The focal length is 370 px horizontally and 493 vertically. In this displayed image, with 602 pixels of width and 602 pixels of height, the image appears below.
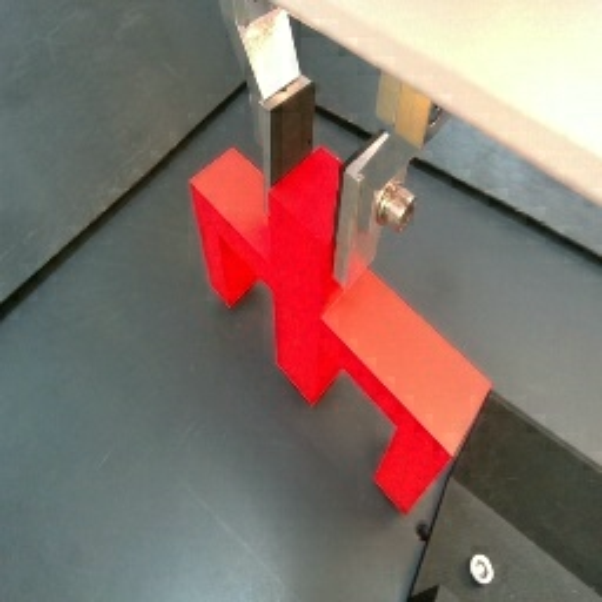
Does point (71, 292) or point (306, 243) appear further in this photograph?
point (71, 292)

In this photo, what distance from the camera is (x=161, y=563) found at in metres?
0.179

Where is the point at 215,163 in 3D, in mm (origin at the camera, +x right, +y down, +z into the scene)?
(-45, -61, 212)

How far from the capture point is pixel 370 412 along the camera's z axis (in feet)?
0.707

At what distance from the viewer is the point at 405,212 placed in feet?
0.396

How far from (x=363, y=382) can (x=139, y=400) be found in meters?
0.134

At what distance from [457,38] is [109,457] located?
0.701ft

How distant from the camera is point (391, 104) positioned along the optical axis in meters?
0.104

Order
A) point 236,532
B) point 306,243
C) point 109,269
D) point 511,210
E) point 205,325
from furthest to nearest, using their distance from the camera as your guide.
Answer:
point 511,210 → point 109,269 → point 205,325 → point 236,532 → point 306,243

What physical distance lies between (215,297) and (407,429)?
0.484ft

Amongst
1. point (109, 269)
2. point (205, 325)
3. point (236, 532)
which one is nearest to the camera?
point (236, 532)

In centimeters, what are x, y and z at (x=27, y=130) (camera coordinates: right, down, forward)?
(-18.1, -8.8, 24.7)

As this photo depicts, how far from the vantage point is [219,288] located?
9.37 inches

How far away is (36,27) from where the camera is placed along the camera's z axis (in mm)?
252

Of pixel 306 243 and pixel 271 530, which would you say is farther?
pixel 271 530

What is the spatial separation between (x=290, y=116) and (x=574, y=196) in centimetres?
24.2

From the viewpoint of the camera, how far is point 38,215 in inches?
9.89

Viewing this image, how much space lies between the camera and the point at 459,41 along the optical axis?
0.214ft

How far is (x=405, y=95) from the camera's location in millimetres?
99

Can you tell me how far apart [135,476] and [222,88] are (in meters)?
0.268

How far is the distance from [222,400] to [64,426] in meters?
0.090

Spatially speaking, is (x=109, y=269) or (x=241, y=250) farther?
(x=109, y=269)

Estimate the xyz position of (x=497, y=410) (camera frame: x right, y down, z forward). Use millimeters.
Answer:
(100, 39, 179)
